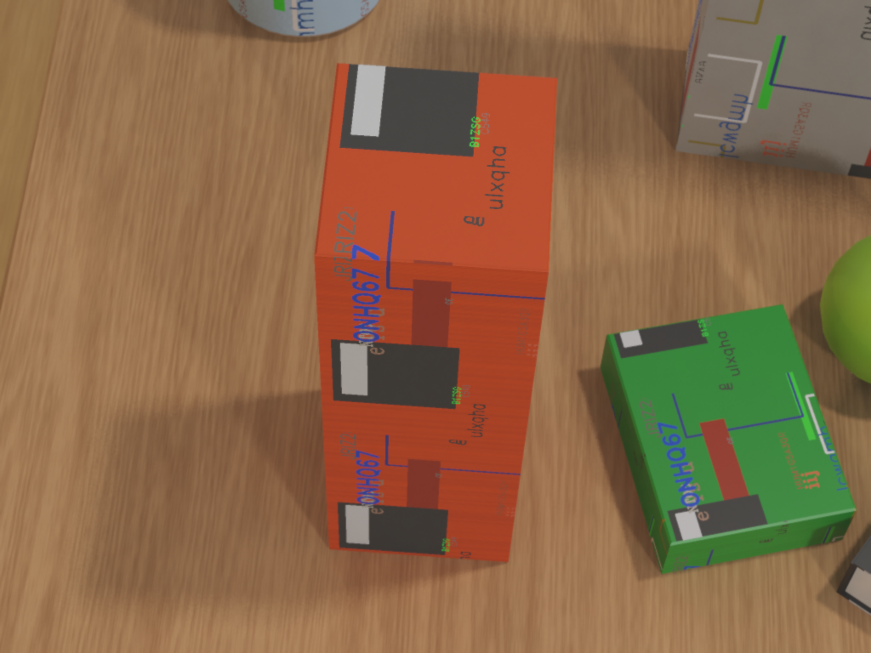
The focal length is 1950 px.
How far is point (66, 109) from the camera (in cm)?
81.9
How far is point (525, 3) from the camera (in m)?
0.85
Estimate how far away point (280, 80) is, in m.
0.83
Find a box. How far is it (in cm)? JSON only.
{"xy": [430, 303], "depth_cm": 56.6}
